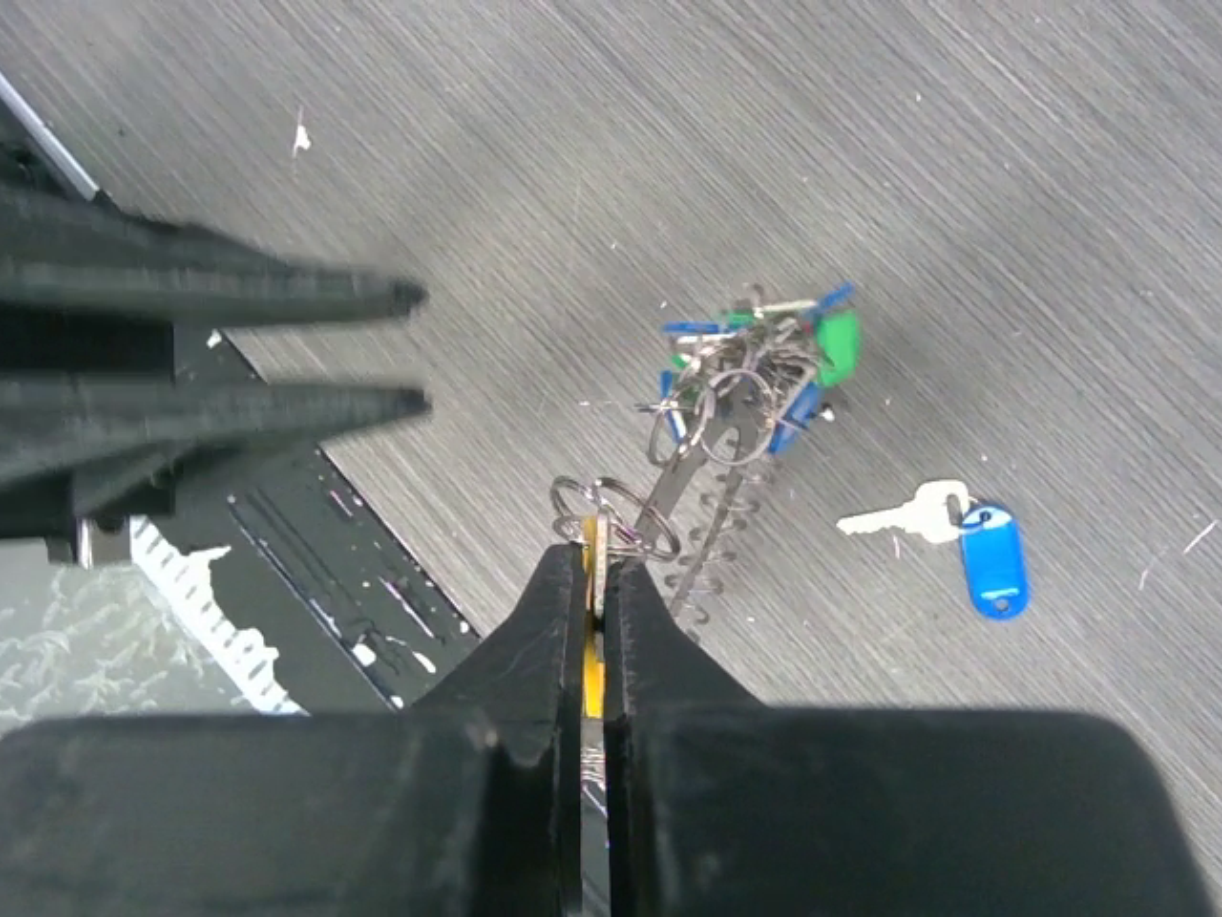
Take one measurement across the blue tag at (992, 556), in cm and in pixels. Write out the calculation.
True size ≈ 5.0 cm
Endpoints: (983, 505), (1004, 620)
Apparent size = √((1004 − 983)² + (620 − 505)²) = 117 px
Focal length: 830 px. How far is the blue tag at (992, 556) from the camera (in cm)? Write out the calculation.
Depth = focal length × true size ÷ apparent size = 830 × 5.0 ÷ 117 = 35.5 cm
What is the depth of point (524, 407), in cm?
38.4
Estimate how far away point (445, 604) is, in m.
0.404
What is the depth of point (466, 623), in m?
0.403
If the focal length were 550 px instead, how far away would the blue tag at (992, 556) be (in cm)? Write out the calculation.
Depth = focal length × true size ÷ apparent size = 550 × 5.0 ÷ 117 = 23.5 cm
